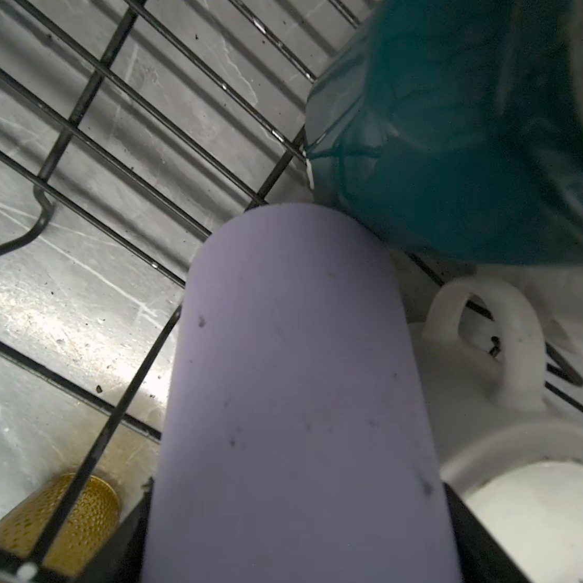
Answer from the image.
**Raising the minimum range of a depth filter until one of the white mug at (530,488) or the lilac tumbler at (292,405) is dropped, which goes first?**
The lilac tumbler

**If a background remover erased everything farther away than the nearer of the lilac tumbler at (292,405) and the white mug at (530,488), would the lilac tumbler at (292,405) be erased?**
No

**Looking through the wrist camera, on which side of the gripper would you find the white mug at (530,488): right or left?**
Right

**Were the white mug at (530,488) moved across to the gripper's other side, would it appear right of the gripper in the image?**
No

